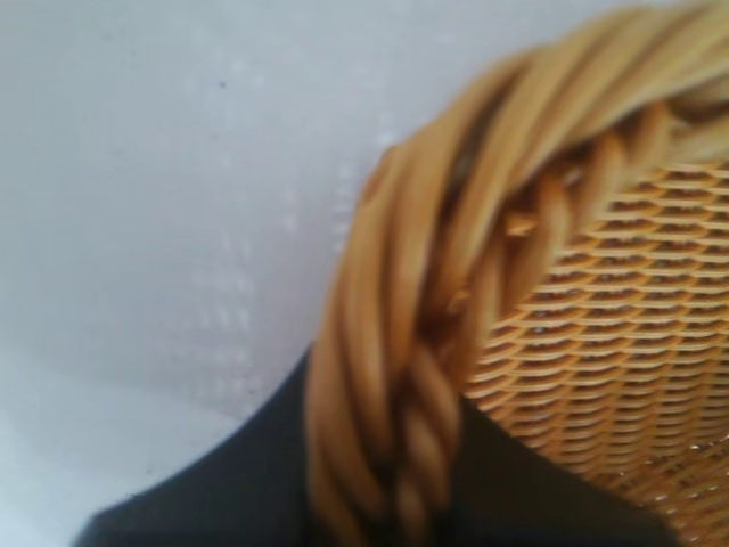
the point at x=505, y=37 observed depth:
15 centimetres.
the point at x=96, y=284 depth estimate:
17 centimetres.
the point at x=96, y=284 → the point at x=232, y=252 length:
4 centimetres.
the point at x=144, y=152 observed depth:
16 centimetres.
